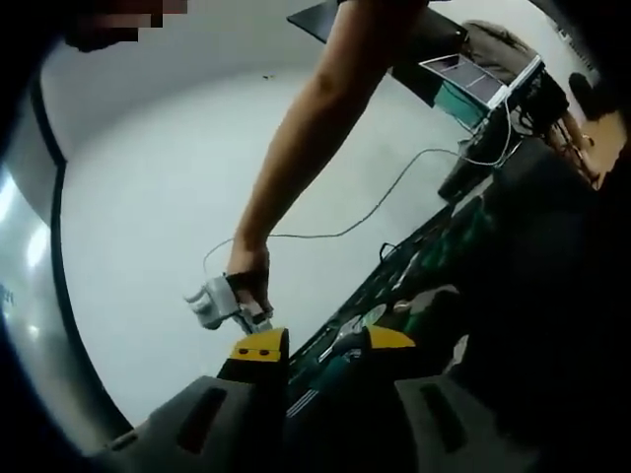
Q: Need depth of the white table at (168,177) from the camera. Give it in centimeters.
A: 67.4cm
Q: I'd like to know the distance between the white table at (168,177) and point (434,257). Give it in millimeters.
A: 930mm
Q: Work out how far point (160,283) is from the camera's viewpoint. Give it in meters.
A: 0.506m
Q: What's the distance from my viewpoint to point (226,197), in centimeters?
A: 72.6cm
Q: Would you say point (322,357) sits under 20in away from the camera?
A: Yes
